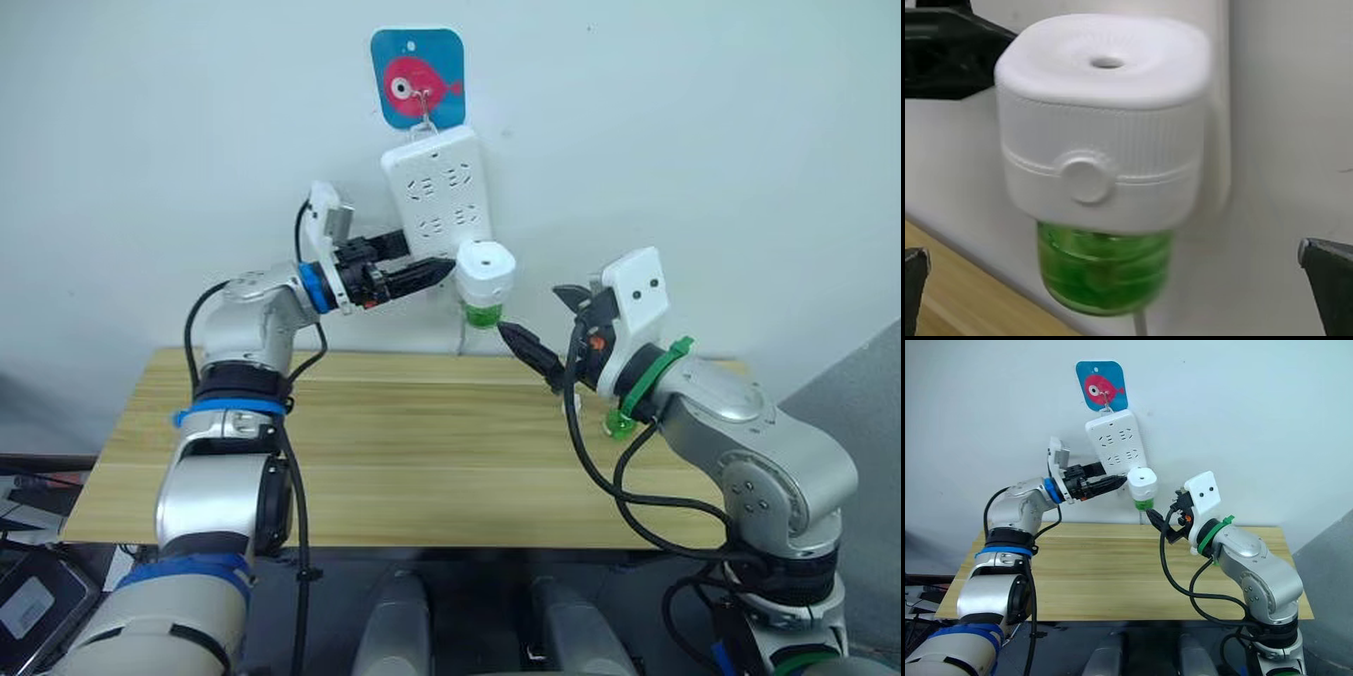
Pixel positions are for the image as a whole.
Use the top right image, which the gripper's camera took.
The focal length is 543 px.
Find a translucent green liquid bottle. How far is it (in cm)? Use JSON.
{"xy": [1108, 267], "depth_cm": 16.0}
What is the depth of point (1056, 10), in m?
0.19
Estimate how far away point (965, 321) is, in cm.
42.0
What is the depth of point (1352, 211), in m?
0.23
